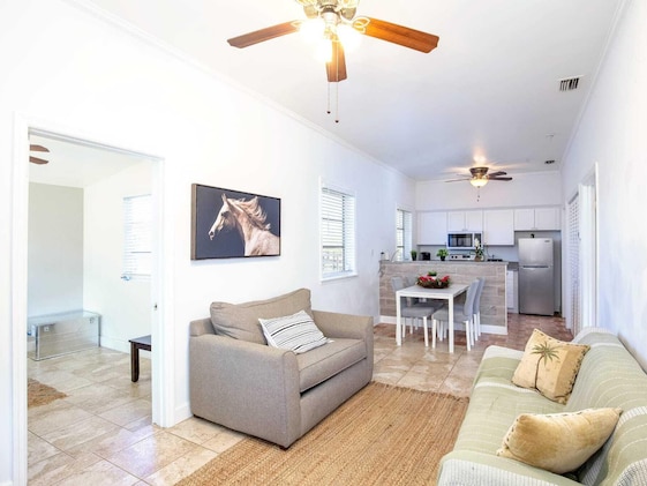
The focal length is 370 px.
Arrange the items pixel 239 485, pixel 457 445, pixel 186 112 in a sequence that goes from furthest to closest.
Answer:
pixel 186 112 > pixel 239 485 > pixel 457 445

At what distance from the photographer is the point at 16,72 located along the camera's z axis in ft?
6.70

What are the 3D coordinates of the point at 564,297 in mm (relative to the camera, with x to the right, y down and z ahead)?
(4080, 916, 6055)

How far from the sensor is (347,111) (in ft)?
13.0

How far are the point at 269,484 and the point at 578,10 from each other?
335cm

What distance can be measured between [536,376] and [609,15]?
2277mm

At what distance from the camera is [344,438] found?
257cm

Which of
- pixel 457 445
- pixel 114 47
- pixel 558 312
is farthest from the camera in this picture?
pixel 558 312

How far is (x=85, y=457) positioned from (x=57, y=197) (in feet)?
13.1

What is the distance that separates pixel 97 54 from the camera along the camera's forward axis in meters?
2.38

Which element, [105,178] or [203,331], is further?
[105,178]

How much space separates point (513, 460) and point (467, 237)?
6795 mm

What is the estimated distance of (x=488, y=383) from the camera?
7.38 feet

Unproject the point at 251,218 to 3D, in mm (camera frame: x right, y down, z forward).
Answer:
(-657, -225, 3463)

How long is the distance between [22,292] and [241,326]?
136 centimetres

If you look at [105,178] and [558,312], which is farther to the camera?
[558,312]

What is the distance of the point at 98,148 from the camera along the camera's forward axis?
245 cm

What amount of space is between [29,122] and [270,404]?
2.14 meters

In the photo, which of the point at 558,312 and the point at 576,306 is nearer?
the point at 576,306

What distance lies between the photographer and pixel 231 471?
2219 millimetres

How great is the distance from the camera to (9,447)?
2.01 meters

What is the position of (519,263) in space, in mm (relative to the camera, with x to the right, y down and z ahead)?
(3812, 403, 6995)

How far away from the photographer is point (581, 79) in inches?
121
